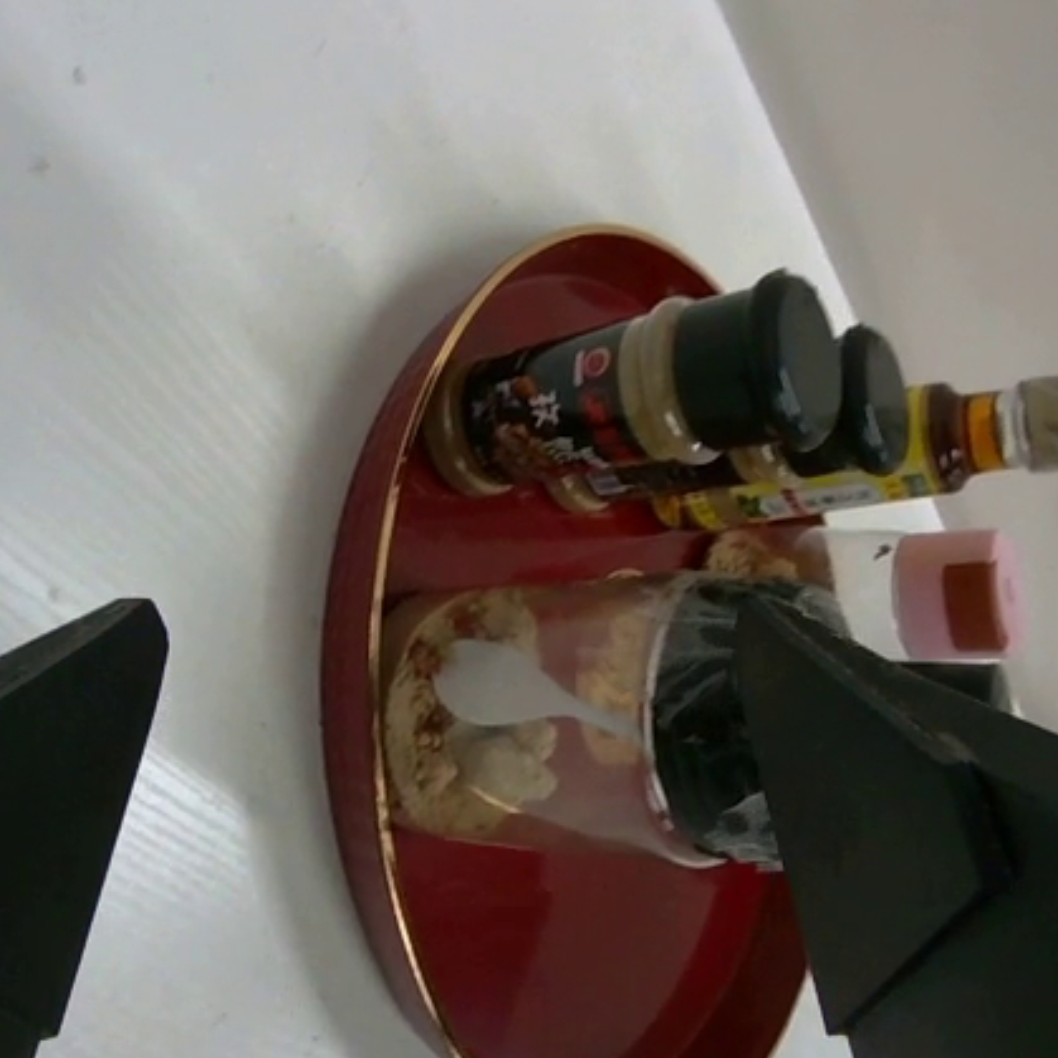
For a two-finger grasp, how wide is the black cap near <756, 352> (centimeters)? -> About 4.0 centimeters.
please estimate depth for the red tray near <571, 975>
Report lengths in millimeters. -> About 306 millimeters.
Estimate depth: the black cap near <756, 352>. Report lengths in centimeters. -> About 21.5 centimeters.
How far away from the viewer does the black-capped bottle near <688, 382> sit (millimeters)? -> About 225 millimeters.
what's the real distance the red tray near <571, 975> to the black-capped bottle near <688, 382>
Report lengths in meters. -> About 0.193 meters.
